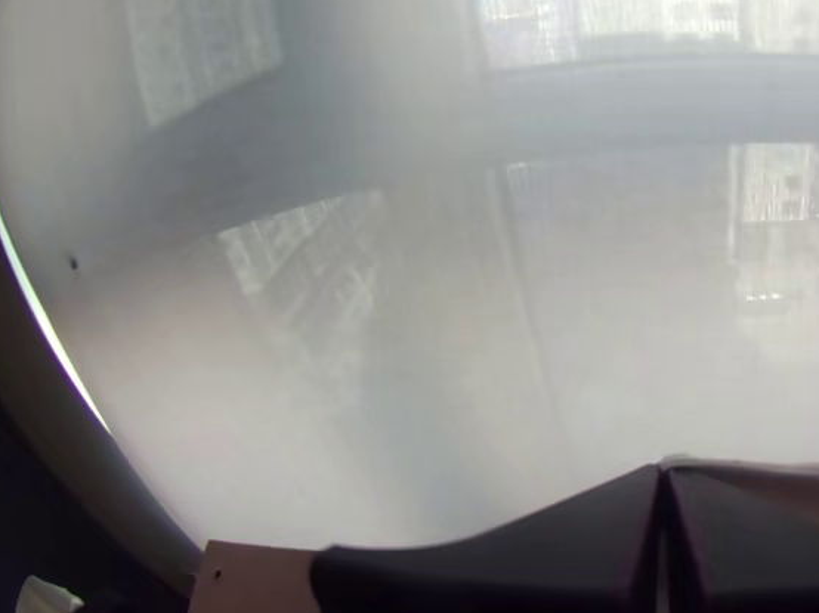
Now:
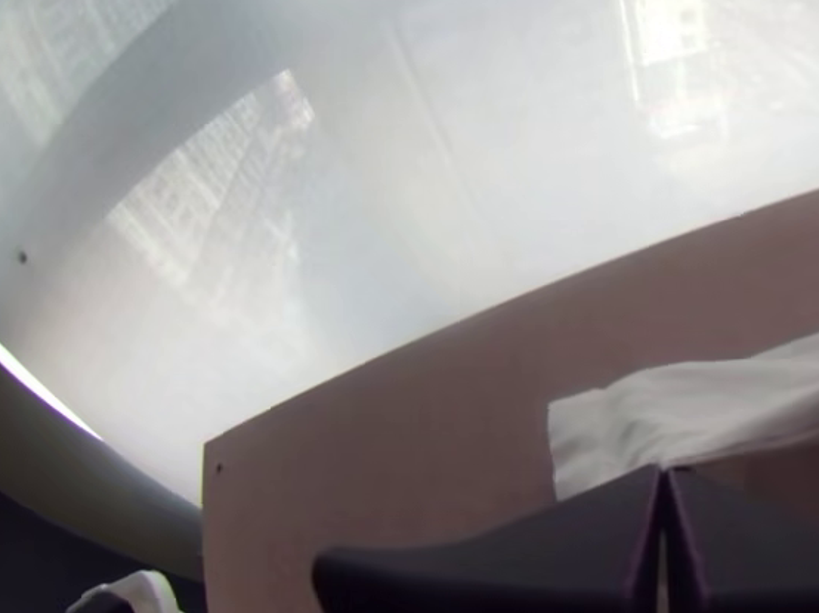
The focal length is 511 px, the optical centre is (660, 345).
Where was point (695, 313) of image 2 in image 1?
hidden
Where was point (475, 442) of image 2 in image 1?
out of view
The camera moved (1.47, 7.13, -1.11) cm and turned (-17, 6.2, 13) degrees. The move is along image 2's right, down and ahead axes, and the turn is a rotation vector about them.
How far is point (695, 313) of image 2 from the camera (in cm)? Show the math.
Match in image 1: hidden, so can't triangulate
Estimated depth ≈ 26.2 cm
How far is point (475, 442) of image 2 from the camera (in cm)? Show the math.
Match in image 1: out of view, so can't triangulate
Estimated depth ≈ 23.8 cm
